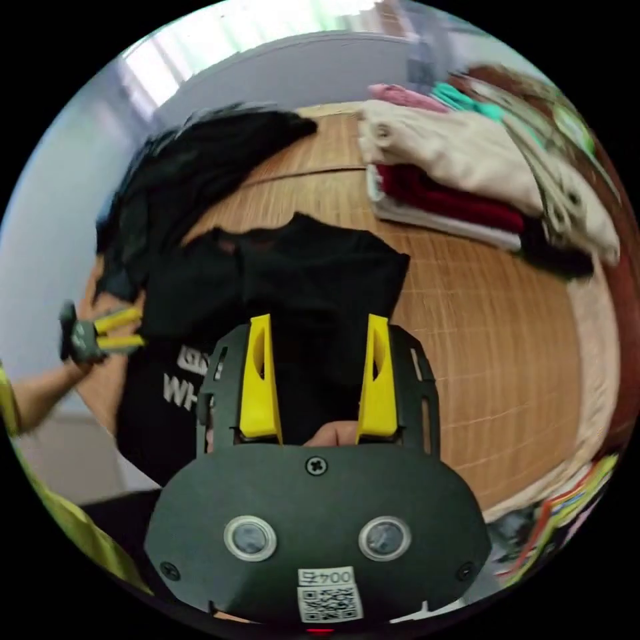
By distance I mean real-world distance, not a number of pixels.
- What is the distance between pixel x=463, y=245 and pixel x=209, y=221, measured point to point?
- 57.1 cm
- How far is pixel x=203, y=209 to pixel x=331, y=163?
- 36.1 cm
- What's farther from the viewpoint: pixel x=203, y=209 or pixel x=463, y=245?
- pixel x=203, y=209
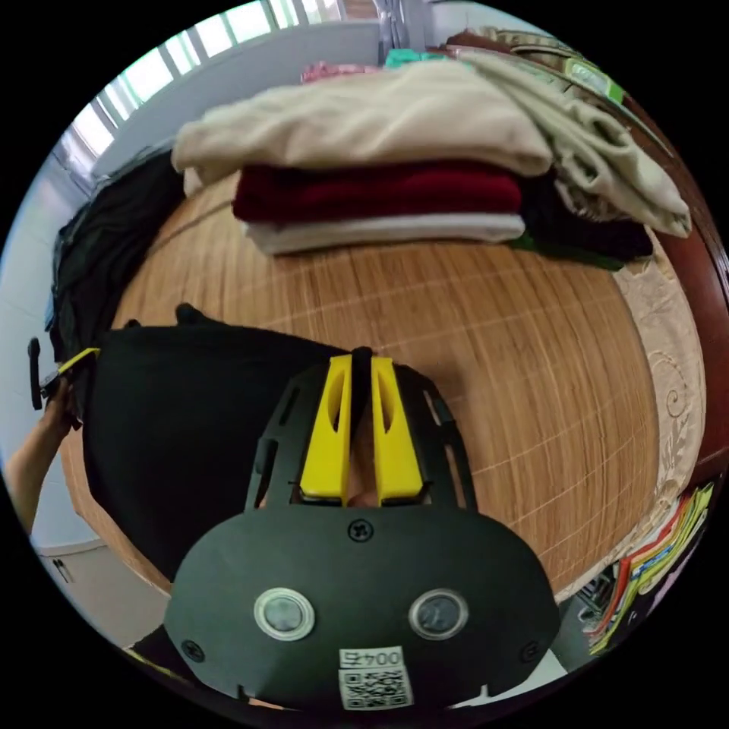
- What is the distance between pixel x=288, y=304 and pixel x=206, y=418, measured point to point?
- 14.1 cm
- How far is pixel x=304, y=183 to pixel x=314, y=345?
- 14.0 cm
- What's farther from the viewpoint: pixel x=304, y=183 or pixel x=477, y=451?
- pixel x=477, y=451
